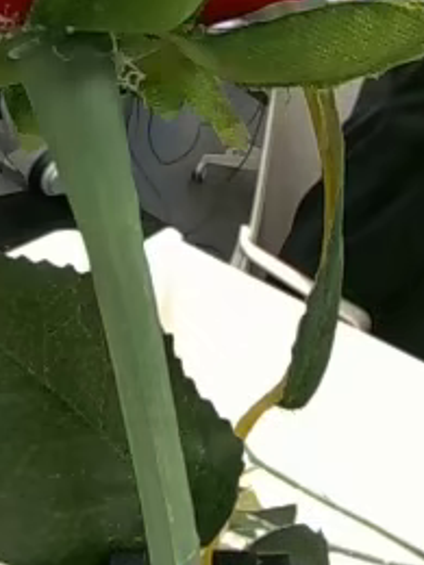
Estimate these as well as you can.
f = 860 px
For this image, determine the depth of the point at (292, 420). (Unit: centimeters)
76.2cm
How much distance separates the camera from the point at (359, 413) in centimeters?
74.2cm
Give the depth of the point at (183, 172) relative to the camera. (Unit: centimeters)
315.8cm
